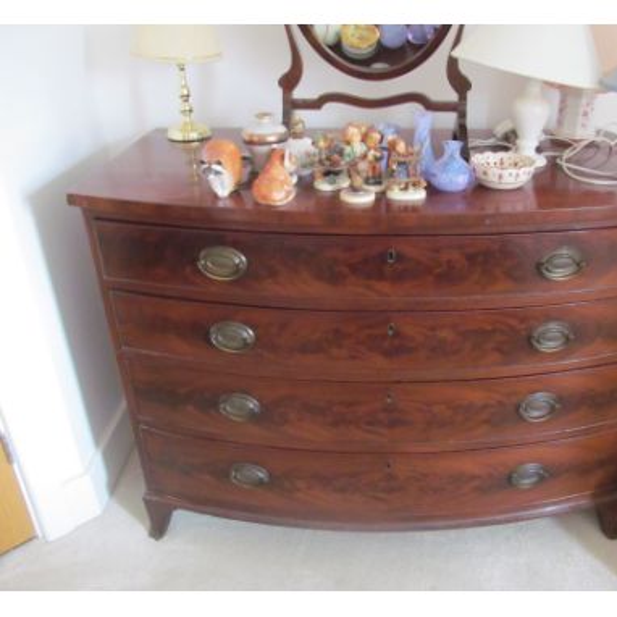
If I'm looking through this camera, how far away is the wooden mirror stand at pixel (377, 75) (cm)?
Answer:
Estimated at 182.9 cm.
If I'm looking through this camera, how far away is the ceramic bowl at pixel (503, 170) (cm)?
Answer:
Estimated at 159.7 cm.
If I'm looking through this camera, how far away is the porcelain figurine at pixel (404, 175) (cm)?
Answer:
Estimated at 162.3 cm.
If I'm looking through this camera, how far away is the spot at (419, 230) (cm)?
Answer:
Estimated at 153.3 cm.
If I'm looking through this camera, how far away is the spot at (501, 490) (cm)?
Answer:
Estimated at 186.6 cm.
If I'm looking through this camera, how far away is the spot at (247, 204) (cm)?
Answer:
Estimated at 154.5 cm.
